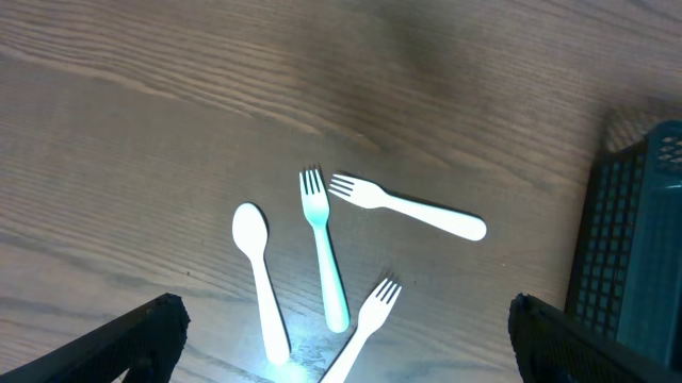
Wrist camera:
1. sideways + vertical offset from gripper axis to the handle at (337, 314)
Left 6 mm / down 182 mm.
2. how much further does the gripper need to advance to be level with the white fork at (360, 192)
Approximately 244 mm.
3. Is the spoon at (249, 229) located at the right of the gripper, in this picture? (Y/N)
N.
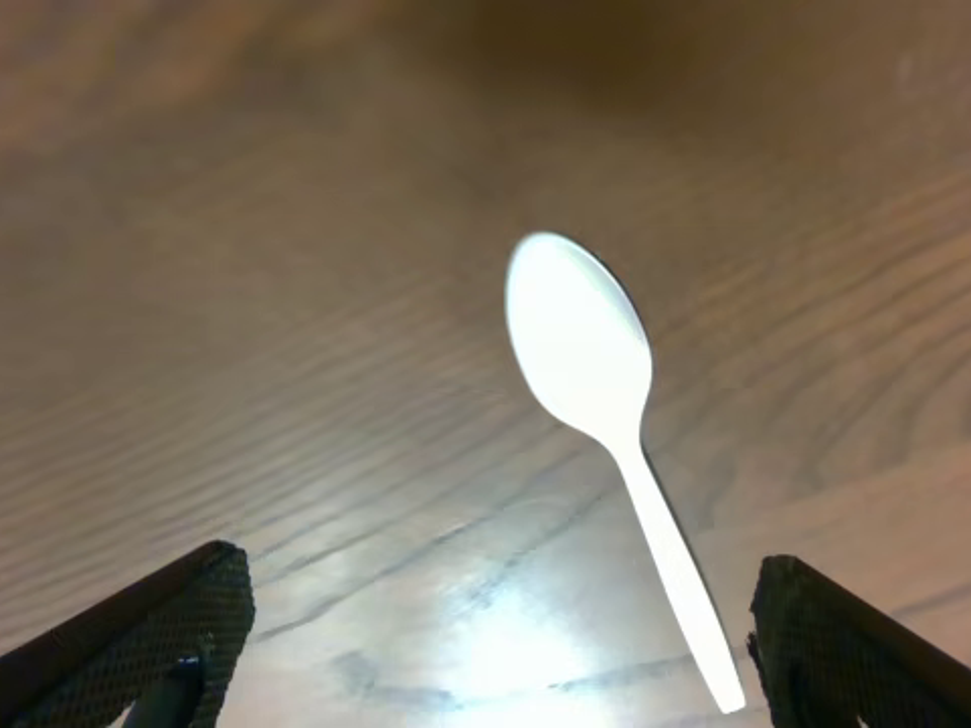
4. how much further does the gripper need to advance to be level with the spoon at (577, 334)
Approximately 109 mm.
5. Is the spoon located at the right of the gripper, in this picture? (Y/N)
Y.
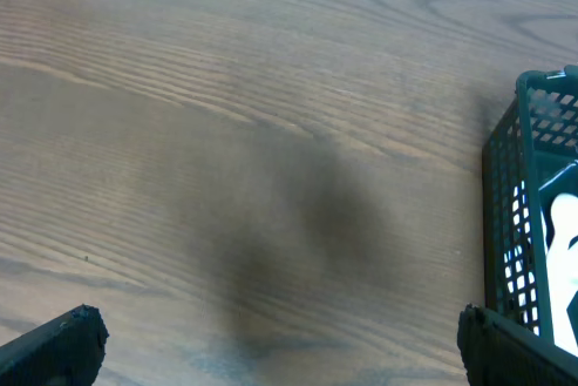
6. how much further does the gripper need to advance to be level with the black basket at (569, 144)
Approximately 278 mm.
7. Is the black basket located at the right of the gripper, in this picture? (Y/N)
Y.
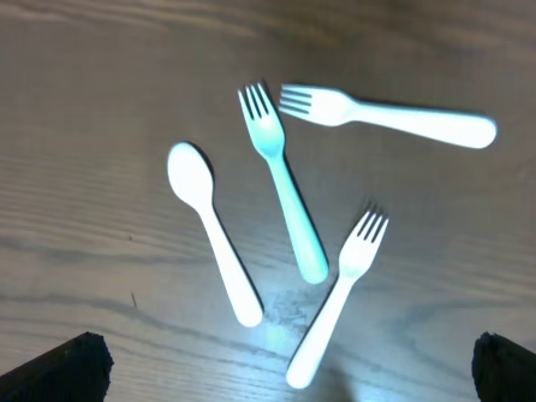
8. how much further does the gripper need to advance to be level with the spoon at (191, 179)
Approximately 226 mm.
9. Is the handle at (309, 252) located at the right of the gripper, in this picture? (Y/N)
Y.
